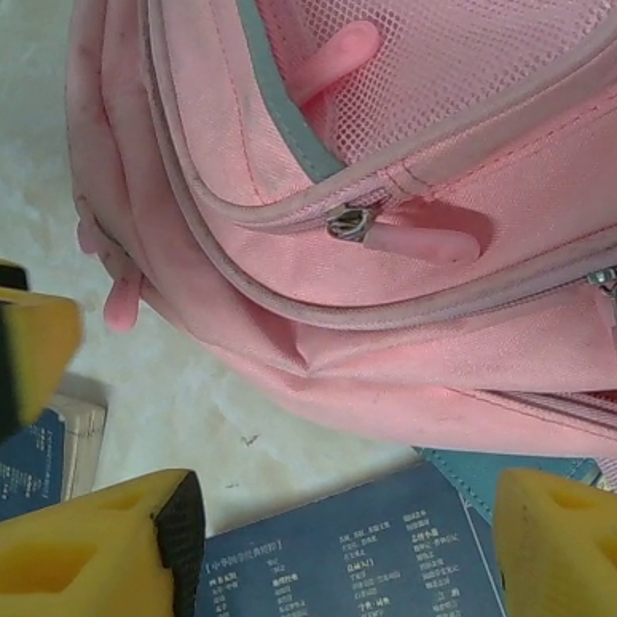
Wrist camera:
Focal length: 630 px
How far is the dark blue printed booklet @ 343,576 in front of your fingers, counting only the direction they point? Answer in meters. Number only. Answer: 0.092
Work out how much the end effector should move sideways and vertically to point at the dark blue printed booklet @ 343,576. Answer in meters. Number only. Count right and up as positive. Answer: (+0.000, -0.136)
